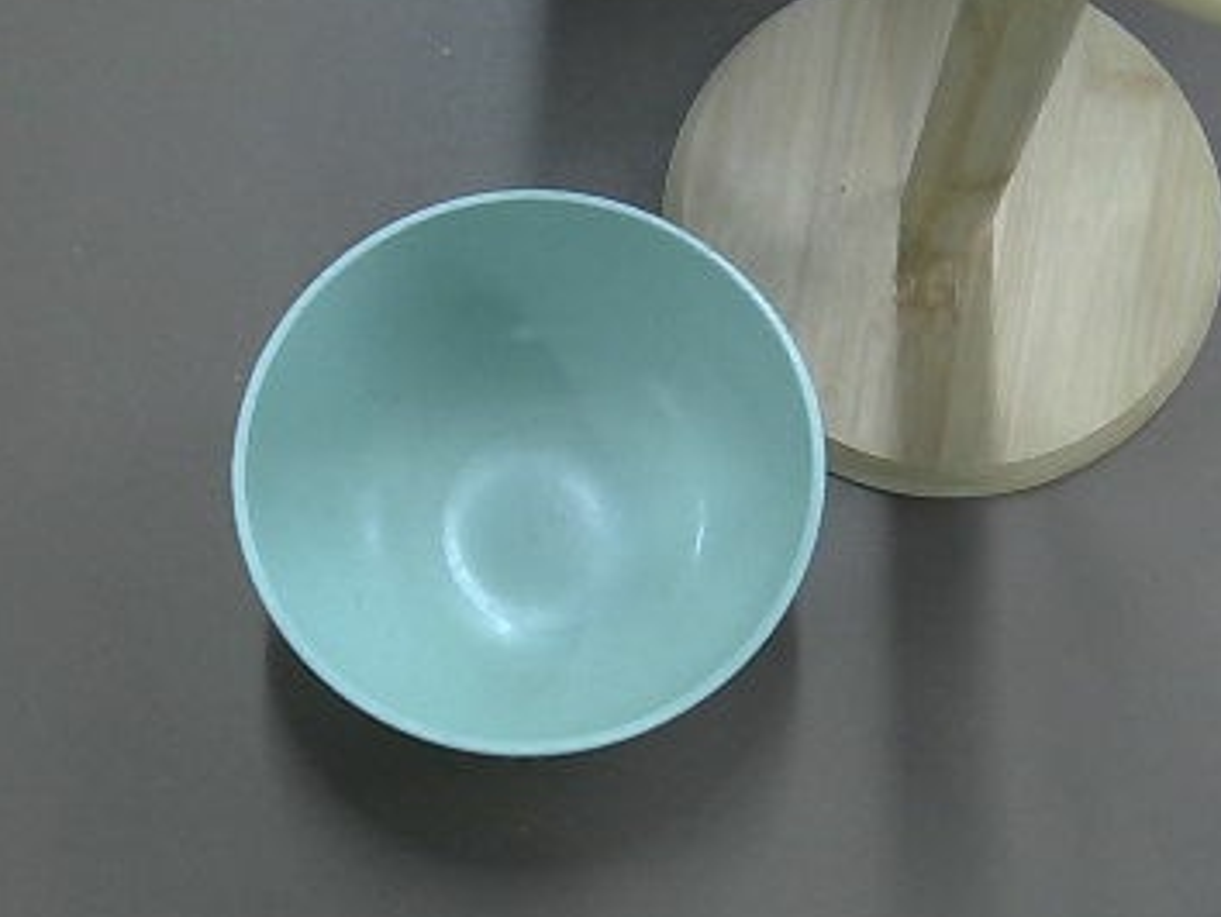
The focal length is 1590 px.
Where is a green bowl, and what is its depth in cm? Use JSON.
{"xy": [525, 456], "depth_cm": 41.3}
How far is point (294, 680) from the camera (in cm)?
41.0
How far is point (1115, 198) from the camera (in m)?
0.426
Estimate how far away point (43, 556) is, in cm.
41.6
